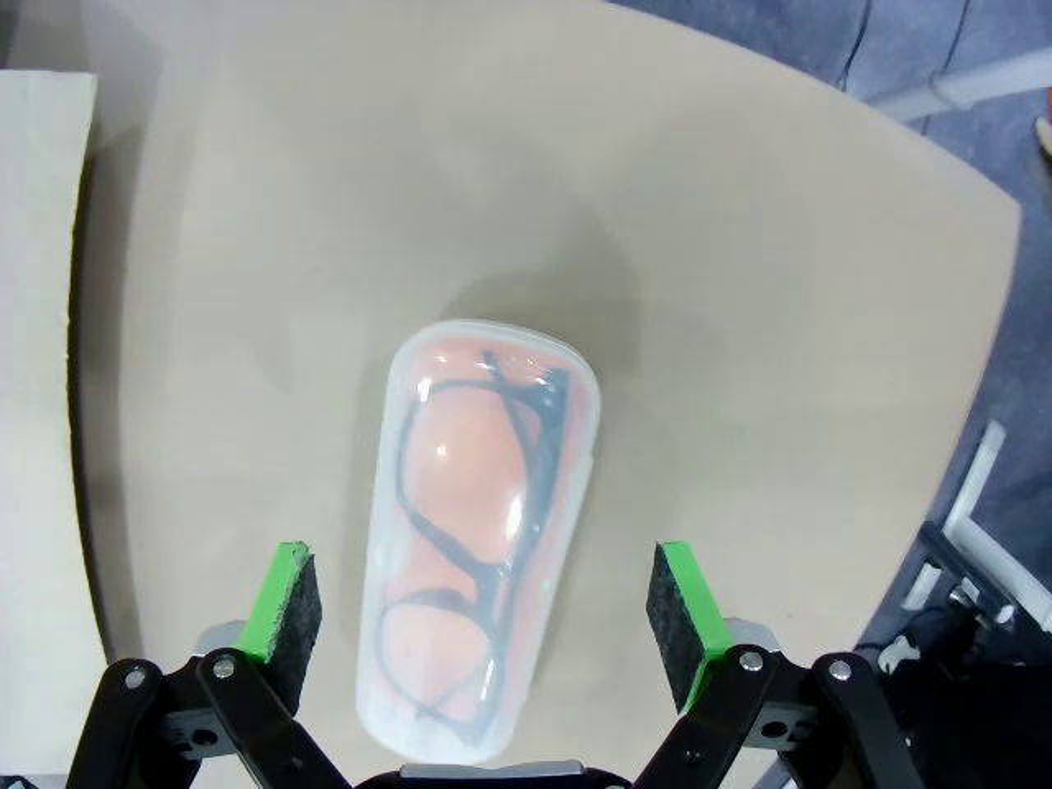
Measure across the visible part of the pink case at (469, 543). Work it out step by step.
Actual size ≈ 7.0 cm
Edge pixels: (370, 527), (563, 560)
Apparent size = √((563 - 370)² + (560 - 527)²) = 196 px
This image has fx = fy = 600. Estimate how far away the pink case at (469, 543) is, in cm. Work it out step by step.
Depth = focal length · actual size / apparent size = 600 · 7.0 / 196 = 21.4 cm
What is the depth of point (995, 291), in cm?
16.9
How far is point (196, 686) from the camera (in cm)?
8.4
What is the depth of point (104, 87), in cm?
16.0
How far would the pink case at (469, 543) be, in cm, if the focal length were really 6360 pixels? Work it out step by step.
Depth = focal length · actual size / apparent size = 6360 · 7.0 / 196 = 227.1 cm
